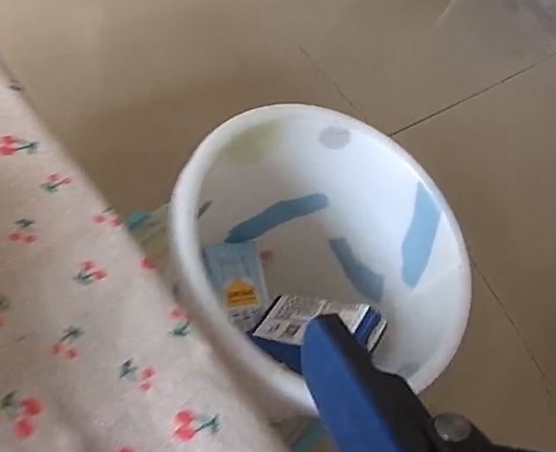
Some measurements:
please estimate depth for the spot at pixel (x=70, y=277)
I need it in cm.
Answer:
About 20.6 centimeters from the camera.
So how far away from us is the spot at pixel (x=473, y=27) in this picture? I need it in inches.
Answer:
53.5 inches, roughly.
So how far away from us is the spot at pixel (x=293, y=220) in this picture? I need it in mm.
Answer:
Roughly 422 millimeters.
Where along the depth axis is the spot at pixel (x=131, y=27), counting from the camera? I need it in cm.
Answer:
Around 77.3 centimeters.
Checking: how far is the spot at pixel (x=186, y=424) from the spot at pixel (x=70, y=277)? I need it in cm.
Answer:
Looks like 7.7 centimeters.
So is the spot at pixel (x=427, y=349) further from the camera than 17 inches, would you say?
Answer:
no
